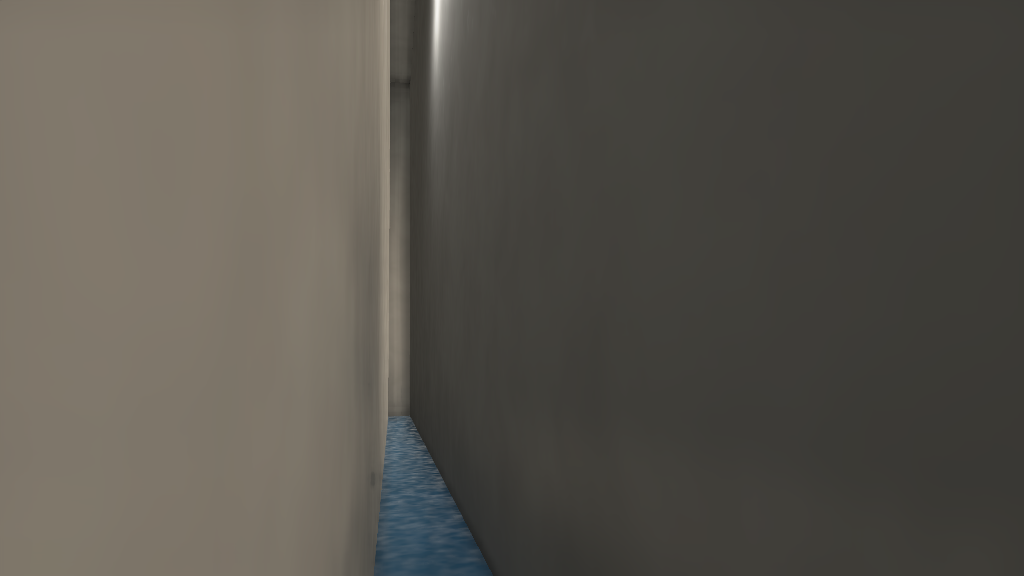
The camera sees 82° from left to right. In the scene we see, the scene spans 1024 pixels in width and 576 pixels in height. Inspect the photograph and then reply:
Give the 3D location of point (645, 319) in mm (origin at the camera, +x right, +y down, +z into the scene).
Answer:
(115, 27, 512)

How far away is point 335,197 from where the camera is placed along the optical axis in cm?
37.6

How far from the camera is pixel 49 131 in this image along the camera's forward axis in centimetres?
6.2

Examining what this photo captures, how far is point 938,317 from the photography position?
23.8cm

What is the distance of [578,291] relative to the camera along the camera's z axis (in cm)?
69.6

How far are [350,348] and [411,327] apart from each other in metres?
6.173

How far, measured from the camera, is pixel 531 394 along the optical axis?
3.041 ft

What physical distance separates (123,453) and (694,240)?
1.310 ft

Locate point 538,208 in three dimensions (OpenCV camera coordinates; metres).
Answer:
(0.040, -0.119, 0.890)

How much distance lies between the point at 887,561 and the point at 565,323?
50.2 cm

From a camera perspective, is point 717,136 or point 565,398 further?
point 565,398

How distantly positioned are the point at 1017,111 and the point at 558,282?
58.6 cm

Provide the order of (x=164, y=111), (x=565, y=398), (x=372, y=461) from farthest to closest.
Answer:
(x=372, y=461)
(x=565, y=398)
(x=164, y=111)

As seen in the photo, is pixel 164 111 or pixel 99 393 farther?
pixel 164 111

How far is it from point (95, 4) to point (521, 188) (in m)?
0.948

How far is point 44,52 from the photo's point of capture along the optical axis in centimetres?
6.2

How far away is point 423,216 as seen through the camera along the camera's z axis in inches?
164.90

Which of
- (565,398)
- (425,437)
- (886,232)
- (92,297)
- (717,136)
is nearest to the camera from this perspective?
(92,297)

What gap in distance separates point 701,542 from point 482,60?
1292 mm

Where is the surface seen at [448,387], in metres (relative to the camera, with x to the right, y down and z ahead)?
(-0.244, 0.382, 2.277)

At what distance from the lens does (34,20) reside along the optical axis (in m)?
0.060

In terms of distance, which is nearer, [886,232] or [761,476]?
[886,232]

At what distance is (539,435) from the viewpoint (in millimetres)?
875
